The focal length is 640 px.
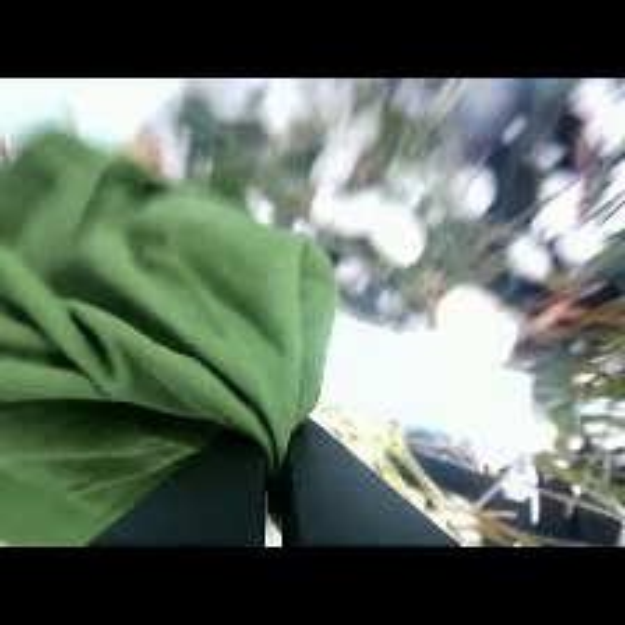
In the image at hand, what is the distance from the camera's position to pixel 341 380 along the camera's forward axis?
2.011 ft

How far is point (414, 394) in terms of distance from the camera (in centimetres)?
61.3

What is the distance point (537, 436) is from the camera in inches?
23.72

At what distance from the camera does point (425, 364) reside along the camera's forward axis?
2.039 ft

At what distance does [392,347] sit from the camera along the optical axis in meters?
0.62

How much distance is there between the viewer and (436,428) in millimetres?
606

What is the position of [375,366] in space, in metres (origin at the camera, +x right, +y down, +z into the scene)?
(0.101, 0.020, 0.618)

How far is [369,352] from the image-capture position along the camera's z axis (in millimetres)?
621

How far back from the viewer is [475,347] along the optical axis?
62.7cm

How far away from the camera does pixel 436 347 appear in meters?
0.63
